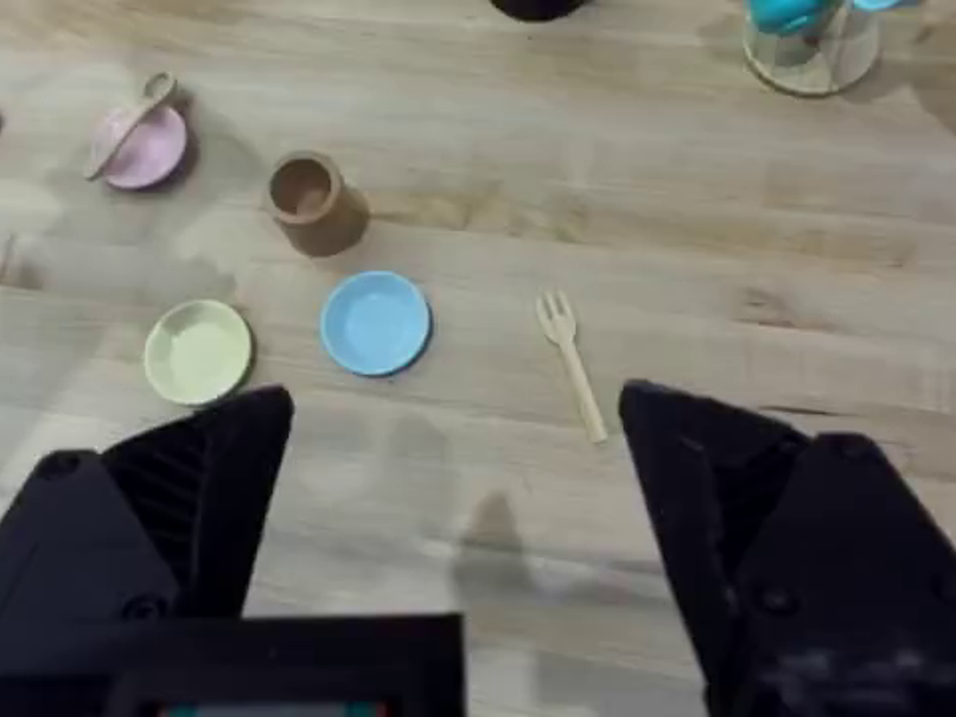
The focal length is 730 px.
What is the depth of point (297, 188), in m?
0.529
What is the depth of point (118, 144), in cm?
58.1
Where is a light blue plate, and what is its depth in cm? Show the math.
Location: (375, 315)
Edge pixels: (321, 323), (431, 323)
Size in pixels = 431 − 321 = 110 px
Actual size ≈ 8.0 cm
Distance from the camera = focal length × actual size ÷ size in pixels = 730 × 8.0 ÷ 110 = 53.1 cm
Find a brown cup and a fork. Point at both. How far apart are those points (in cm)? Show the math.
Brown cup: pixel (317, 210), depth ≈ 50.2 cm
Fork: pixel (556, 317), depth ≈ 52.0 cm
Difference across the image ≈ 18.3 cm
Depth difference = 52.0 − 50.2 = 1.8 cm
Straight-line distance = √(difference across the image² + depth difference²) = √(18.3² + 1.8²) = 18.4 cm
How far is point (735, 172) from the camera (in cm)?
54.2
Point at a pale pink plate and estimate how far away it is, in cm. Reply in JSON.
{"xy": [154, 148], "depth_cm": 59.3}
